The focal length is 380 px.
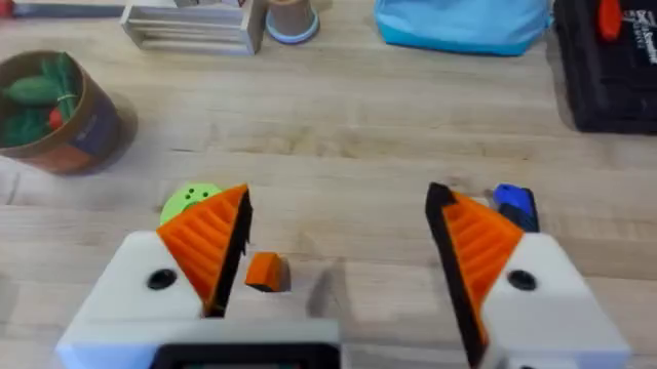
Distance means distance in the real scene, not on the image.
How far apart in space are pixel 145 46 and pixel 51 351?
0.42 metres

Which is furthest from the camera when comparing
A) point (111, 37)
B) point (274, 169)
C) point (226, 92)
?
point (111, 37)

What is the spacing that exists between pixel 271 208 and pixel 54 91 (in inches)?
11.91

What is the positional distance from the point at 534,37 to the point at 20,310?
744mm

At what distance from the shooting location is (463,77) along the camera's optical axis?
541 mm

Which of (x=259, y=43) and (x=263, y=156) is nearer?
(x=263, y=156)

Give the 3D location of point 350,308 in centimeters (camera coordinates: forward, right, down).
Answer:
(42.9, 2.0, 14.8)

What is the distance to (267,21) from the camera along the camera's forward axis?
1.865 ft

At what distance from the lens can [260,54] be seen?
0.57 metres

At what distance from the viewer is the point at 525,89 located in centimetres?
53.1

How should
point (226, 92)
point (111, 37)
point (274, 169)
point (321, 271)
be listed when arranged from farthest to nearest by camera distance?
1. point (111, 37)
2. point (226, 92)
3. point (274, 169)
4. point (321, 271)

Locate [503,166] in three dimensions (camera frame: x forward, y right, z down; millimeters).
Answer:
(488, 222, -16)

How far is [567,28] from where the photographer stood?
1.726ft

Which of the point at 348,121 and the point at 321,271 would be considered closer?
the point at 321,271

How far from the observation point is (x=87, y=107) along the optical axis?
0.43 metres

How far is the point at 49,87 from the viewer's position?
0.46 meters

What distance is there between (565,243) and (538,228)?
54mm

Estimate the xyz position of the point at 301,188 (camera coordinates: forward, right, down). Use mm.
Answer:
(484, -41, 12)

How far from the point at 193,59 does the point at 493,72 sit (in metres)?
0.44

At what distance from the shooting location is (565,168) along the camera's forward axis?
0.48 metres

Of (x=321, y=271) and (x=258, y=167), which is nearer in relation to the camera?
(x=321, y=271)

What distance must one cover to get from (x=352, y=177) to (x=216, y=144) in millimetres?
192

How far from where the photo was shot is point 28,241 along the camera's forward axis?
0.47 meters
